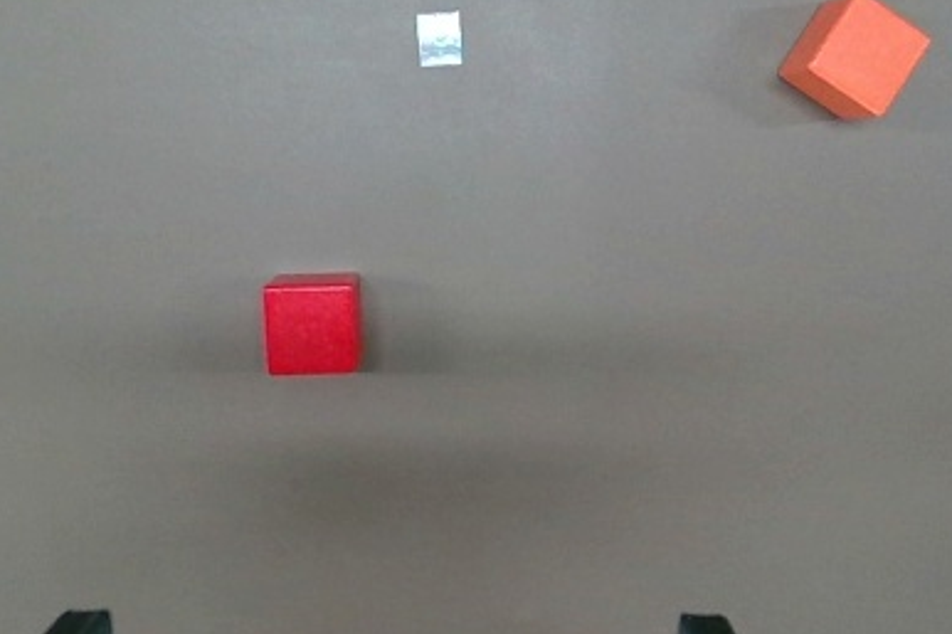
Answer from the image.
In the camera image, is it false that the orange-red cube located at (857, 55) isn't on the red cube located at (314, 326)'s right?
yes

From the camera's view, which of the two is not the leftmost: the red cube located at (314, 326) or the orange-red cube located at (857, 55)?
the orange-red cube

